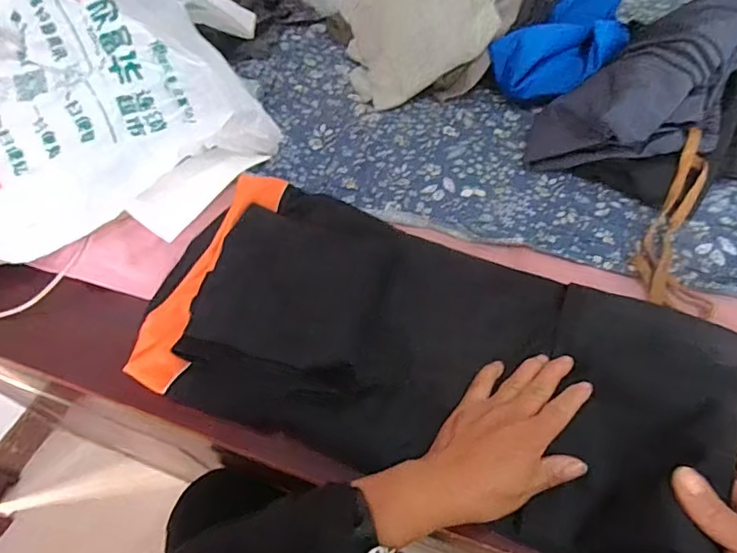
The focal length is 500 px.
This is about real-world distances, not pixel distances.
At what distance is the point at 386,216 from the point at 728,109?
1.248 feet

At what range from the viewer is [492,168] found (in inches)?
22.74

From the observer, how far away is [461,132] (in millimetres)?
622

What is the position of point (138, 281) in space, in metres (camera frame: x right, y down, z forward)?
(-0.235, 0.006, 0.535)

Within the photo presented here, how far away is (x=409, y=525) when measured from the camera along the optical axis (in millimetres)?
318

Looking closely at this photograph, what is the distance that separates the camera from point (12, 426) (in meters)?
1.143

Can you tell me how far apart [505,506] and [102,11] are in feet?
1.894

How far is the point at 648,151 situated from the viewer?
1.636 ft

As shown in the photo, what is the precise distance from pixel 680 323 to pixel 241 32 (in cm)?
64.4

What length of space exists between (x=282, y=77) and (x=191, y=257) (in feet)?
1.096

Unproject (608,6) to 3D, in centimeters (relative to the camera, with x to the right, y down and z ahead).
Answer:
(32.3, -36.2, 66.4)

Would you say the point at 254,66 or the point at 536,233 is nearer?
the point at 536,233

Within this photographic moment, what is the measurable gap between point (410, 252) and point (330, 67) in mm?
402

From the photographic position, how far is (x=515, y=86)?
0.614 meters

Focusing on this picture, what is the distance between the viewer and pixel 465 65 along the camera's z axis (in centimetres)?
62.9

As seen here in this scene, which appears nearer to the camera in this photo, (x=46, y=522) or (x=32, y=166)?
(x=32, y=166)

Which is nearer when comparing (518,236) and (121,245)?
(518,236)

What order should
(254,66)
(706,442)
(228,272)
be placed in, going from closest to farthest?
(706,442) → (228,272) → (254,66)

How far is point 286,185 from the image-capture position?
0.532m

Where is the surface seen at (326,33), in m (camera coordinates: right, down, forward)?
(-0.064, -0.377, 0.800)

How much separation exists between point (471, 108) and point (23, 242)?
52.5 centimetres

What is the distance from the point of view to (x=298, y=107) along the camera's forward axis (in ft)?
2.227

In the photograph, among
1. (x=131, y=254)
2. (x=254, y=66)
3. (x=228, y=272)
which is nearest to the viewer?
(x=228, y=272)
